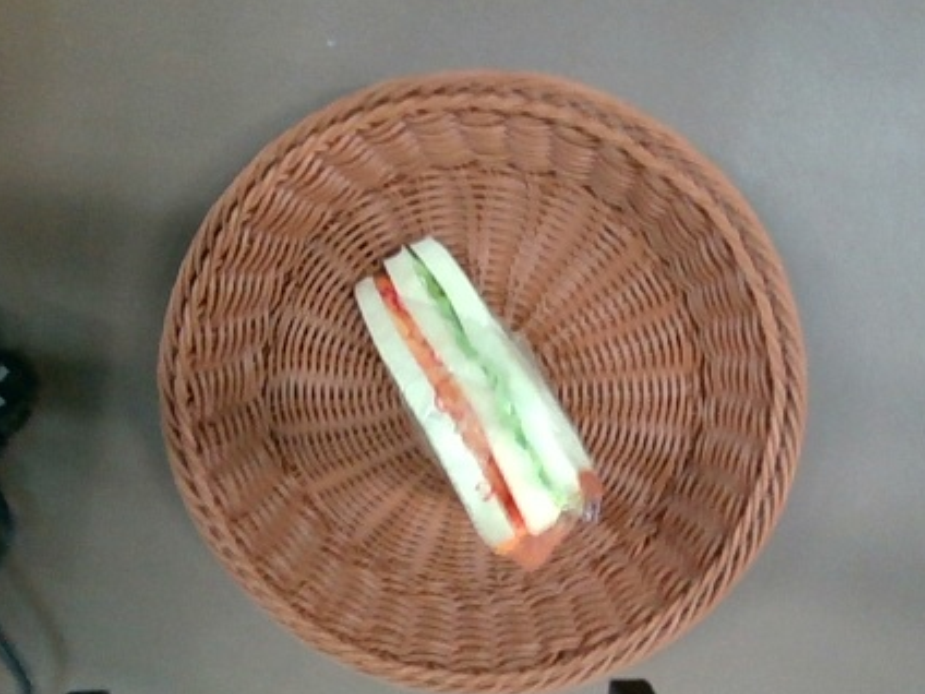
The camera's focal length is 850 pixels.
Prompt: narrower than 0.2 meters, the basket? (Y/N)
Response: N

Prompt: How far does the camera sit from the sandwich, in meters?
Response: 0.340

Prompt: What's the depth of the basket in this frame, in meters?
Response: 0.387

